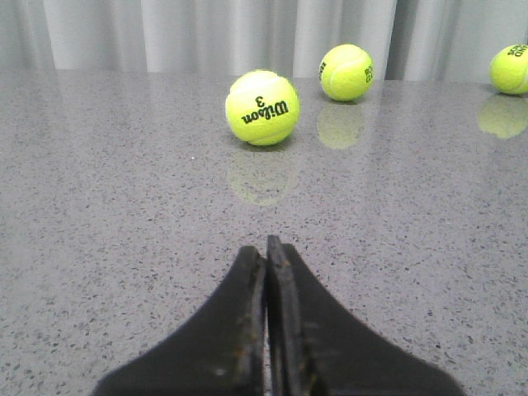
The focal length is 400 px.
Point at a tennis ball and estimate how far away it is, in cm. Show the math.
Pixel: (262, 107)
Opposite edges: (227, 94), (296, 121)
Span in the image = √((296 − 227)² + (121 − 94)²) = 74 px
Physical span ≈ 6.7 cm
Distance = focal length × physical span / span in the image = 400 × 6.7 / 74 = 36.2 cm
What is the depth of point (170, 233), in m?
0.254
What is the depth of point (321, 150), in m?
0.379
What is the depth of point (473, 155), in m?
0.372
